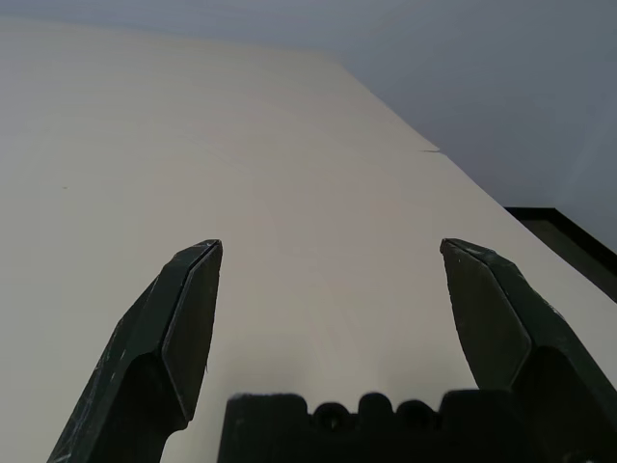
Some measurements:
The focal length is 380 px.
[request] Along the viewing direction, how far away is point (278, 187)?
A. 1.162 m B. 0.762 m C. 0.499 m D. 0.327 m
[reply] D
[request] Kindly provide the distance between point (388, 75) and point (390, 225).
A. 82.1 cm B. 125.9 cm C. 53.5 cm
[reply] A
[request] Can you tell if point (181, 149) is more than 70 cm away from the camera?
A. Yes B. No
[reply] B
